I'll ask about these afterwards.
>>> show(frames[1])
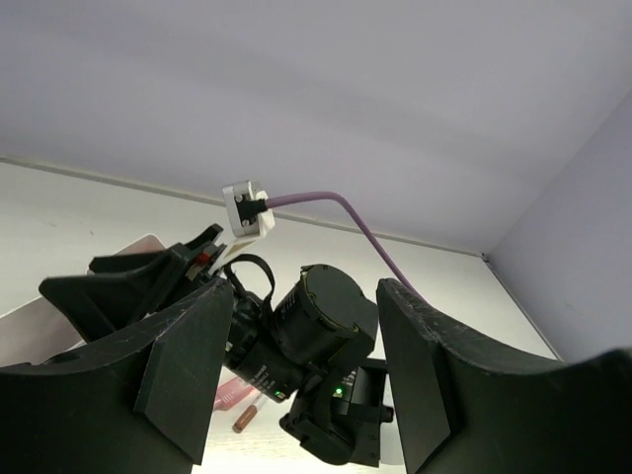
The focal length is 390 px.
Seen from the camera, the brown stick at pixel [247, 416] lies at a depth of 17.7 in.
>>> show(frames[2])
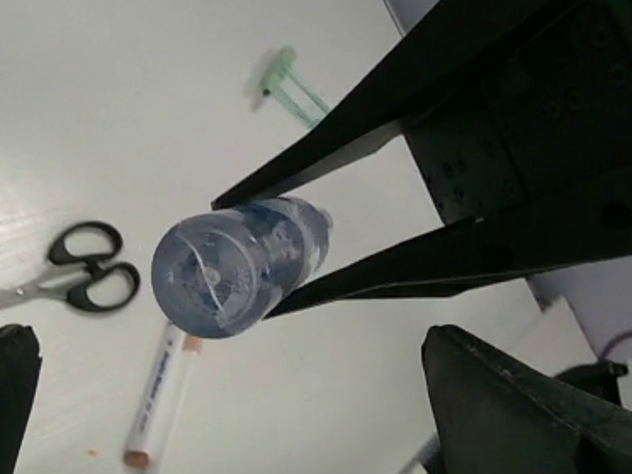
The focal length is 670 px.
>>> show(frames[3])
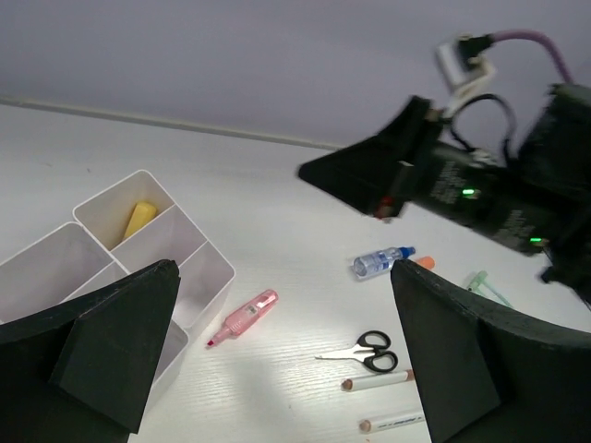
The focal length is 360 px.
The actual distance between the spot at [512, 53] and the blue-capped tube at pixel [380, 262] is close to 21.9 in.
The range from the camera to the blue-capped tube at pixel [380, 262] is 23.1 in.
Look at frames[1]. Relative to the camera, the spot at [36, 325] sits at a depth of 13.2 in.
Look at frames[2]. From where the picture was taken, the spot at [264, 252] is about 6.6 in away.
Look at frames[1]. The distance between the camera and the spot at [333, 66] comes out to 26.3 in.
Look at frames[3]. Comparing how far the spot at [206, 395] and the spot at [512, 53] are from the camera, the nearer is the spot at [206, 395].
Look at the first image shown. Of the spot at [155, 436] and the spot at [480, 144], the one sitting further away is the spot at [480, 144].
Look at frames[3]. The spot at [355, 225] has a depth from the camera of 25.7 in.
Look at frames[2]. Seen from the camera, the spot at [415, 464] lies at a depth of 21.4 in.
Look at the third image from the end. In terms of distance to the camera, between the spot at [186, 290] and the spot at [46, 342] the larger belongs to the spot at [46, 342].
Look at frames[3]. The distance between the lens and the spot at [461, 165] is 10.0 in.
